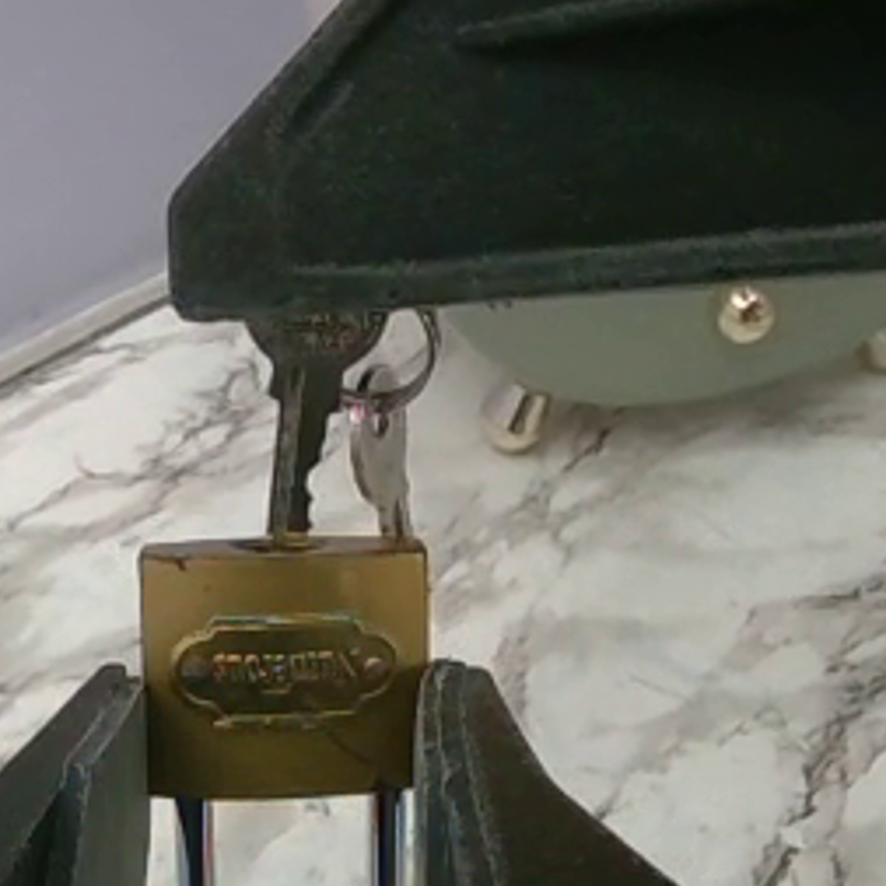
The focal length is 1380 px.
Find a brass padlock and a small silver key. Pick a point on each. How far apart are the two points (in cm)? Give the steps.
Brass padlock: at (288, 642), depth ≈ 13.8 cm
Small silver key: at (376, 425), depth ≈ 14.9 cm
Difference in the image plane ≈ 2.4 cm
Depth difference = 14.9 − 13.8 = 1.1 cm
Straight-line distance = √(difference in the image plane² + depth difference²) = √(2.4² + 1.1²) = 2.6 cm
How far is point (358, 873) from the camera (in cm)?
9.0
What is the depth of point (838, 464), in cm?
49.9
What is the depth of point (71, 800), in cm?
9.8
